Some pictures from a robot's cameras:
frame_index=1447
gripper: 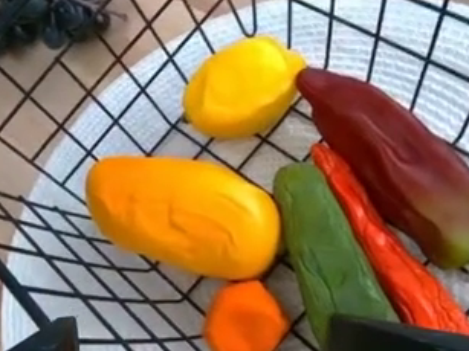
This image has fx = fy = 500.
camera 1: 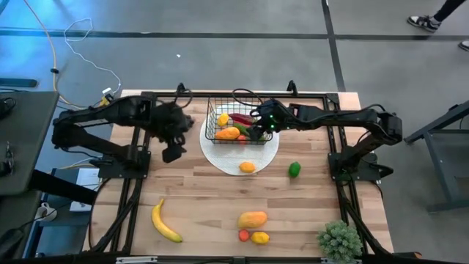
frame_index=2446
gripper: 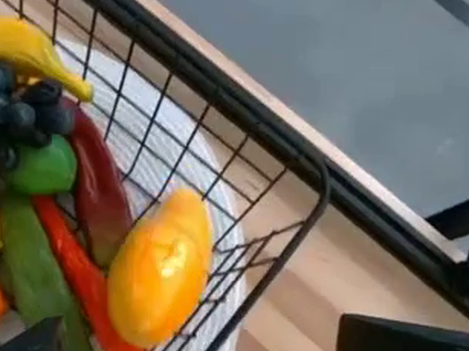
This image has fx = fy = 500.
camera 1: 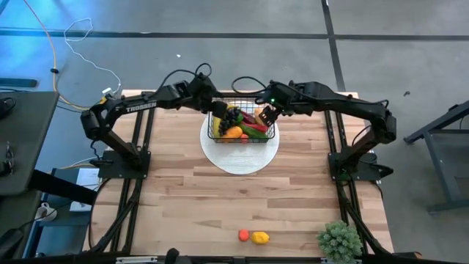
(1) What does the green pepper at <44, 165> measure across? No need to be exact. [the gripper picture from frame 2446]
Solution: 32mm
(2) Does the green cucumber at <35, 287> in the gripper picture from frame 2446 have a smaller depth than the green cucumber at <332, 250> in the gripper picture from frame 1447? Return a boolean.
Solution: false
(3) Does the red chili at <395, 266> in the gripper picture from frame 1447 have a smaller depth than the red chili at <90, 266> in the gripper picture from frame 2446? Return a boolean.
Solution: true
